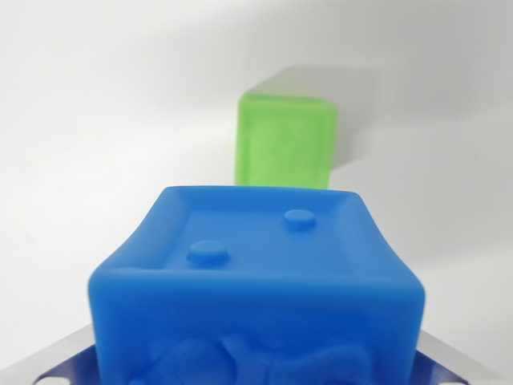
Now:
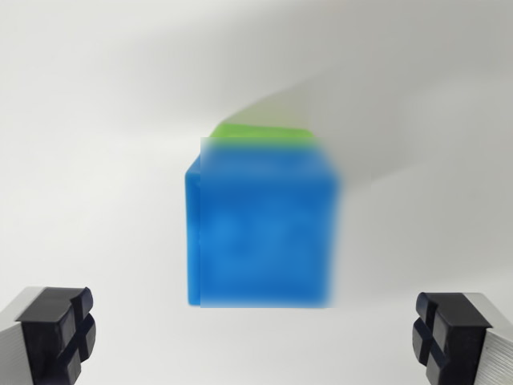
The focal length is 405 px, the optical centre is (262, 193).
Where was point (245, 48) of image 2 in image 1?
[267, 24]
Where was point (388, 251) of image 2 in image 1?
[395, 212]
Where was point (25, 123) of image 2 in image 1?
[67, 95]
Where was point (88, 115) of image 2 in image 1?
[124, 87]
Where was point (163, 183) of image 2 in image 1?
[191, 149]
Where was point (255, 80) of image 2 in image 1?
[275, 54]
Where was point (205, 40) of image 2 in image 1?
[231, 17]
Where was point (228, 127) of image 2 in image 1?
[251, 97]
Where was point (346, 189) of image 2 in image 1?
[357, 154]
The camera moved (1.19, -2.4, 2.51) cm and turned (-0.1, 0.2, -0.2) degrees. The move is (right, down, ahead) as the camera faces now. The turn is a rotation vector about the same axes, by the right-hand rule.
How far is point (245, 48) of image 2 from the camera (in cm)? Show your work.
Same point in image 1: (267, 24)
Lens distortion: small
Corrected for the turn = (267, 24) rotated by (0.1, -0.2, 0.2) degrees = (266, 23)
Disparity in y = 23 − 48 = -25 px
Pixels from centre = 23 − 193 = -170 px
Depth = (focal length × move down − pixels from centre × move ahead) / disparity = (405 × (-2.4) − (-170) × 2.51) / (-25) = (-972 − (-426.7)) / (-25) = -545.3 / (-25) = 21.8 cm
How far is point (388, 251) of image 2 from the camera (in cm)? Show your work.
Same point in image 1: (395, 212)
Lens distortion: small
Corrected for the turn = (395, 212) rotated by (0.1, -0.2, 0.2) degrees = (393, 212)
Disparity in y = 212 − 251 = -39 px
Pixels from centre = 212 − 193 = 19 px
Depth = (focal length × move down − pixels from centre × move ahead) / disparity = (405 × (-2.4) − 19 × 2.51) / (-39) = (-972 − 47.69) / (-39) = -1019.69 / (-39) = 26.1 cm
